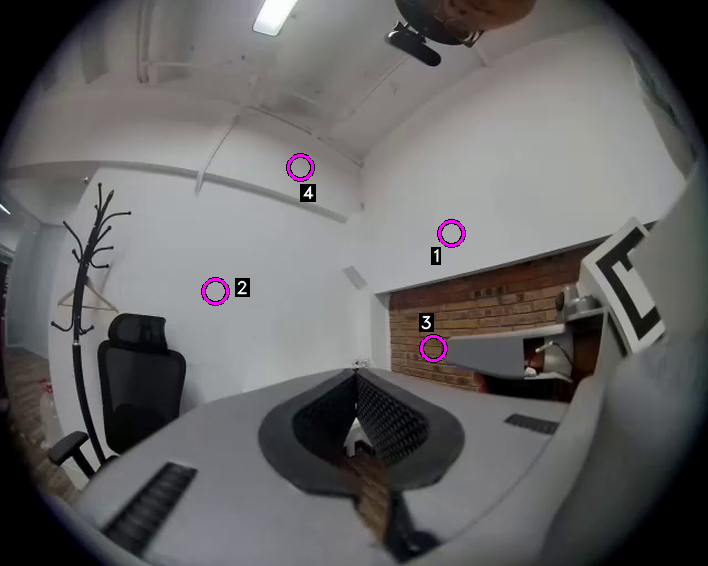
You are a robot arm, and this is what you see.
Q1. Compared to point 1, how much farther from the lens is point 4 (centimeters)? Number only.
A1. 43.5

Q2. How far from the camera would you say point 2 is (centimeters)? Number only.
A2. 87.9

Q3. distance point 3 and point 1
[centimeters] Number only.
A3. 82.2

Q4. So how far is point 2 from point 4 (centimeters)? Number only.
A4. 138.1

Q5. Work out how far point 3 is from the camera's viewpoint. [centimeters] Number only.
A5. 109.6

